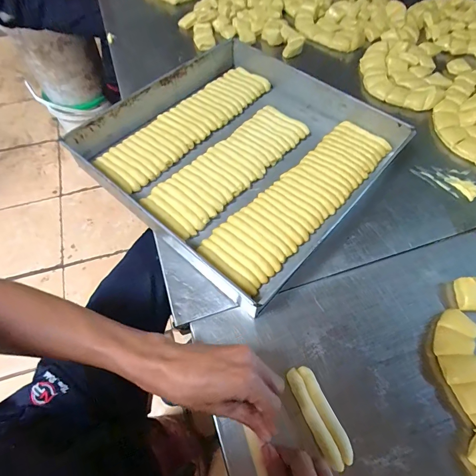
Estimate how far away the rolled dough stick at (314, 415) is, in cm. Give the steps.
Edges: (289, 370), (341, 472)
Real size ≈ 12.7 cm
Apparent size = √((341 − 289)² + (472 − 370)²) = 114 px
Focal length ≈ 320 px
Depth = focal length × real size ÷ apparent size = 320 × 12.7 ÷ 114 = 35.6 cm
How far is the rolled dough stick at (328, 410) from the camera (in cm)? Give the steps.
Edges: (302, 366), (352, 464)
Real size ≈ 12.3 cm
Apparent size = √((352 − 302)² + (464 − 366)²) = 110 px
Depth = focal length × real size ÷ apparent size = 320 × 12.3 ÷ 110 = 35.8 cm
